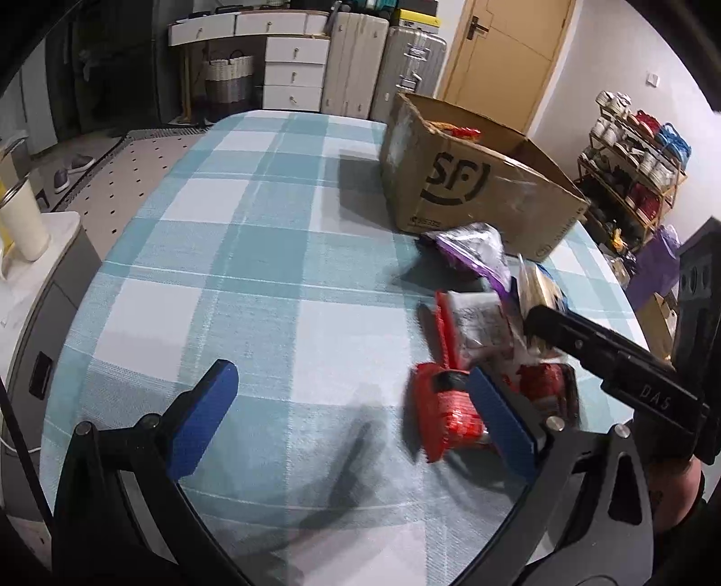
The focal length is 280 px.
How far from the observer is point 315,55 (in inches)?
44.10

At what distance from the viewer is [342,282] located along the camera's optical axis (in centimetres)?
20.9

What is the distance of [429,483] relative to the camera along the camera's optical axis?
127 mm

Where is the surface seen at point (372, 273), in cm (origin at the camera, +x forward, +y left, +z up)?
(22.0, -1.6, 0.9)

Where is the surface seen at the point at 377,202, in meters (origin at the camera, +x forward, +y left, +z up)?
(0.284, -0.027, 0.086)

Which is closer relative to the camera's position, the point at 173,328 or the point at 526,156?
the point at 173,328

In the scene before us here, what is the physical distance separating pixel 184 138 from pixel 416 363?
5.532 feet

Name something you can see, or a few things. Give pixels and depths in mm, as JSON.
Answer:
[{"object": "teal-and-white checked tablecloth", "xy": [253, 252], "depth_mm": 212}]

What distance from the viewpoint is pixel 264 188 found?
0.268 m

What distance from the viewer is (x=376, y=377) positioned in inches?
6.57

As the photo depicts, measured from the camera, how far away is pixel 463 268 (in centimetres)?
19.8

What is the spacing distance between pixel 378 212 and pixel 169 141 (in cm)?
159.4

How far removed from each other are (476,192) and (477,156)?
34mm

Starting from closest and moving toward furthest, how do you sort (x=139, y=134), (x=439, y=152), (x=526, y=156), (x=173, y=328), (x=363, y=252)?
(x=173, y=328), (x=439, y=152), (x=363, y=252), (x=526, y=156), (x=139, y=134)

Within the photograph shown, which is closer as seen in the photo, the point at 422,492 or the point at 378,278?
the point at 422,492

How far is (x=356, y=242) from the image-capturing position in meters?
0.239

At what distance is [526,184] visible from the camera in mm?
195

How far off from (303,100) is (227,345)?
1.639m
